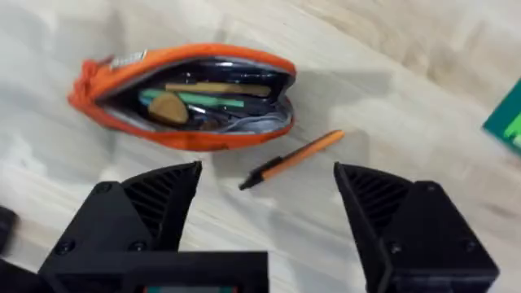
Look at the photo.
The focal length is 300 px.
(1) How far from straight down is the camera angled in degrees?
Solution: 12 deg
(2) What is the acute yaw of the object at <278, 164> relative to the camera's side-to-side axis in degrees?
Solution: 28 deg
